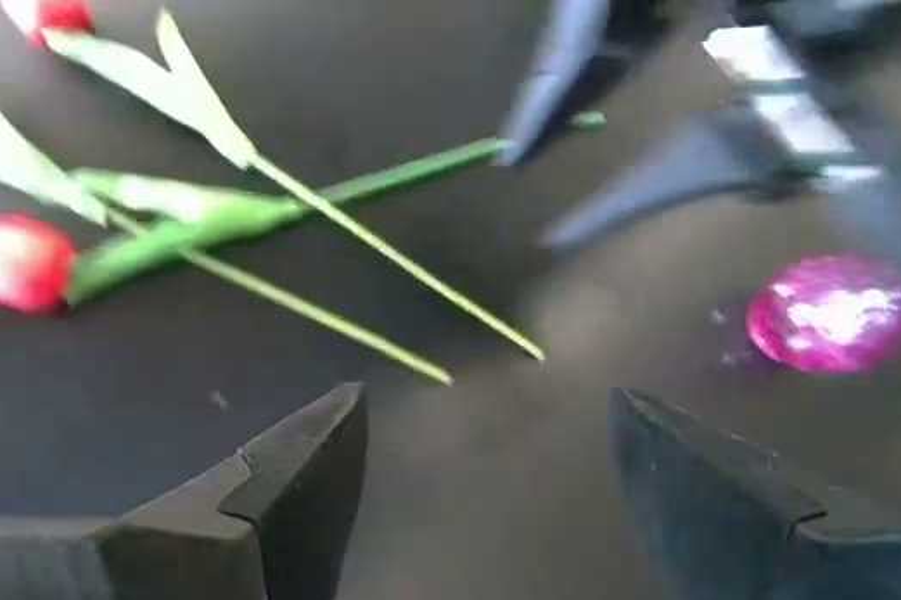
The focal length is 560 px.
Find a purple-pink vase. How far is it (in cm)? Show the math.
Pixel: (834, 317)
Edge pixels: (833, 256), (833, 372)
Size in the image = 372 − 256 = 116 px
True size ≈ 6.0 cm
Depth = focal length × true size ÷ size in the image = 560 × 6.0 ÷ 116 = 29.0 cm
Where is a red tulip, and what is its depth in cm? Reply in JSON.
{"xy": [9, 253], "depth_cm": 25.0}
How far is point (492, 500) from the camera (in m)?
0.277
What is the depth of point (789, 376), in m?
0.319
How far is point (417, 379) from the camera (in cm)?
28.4
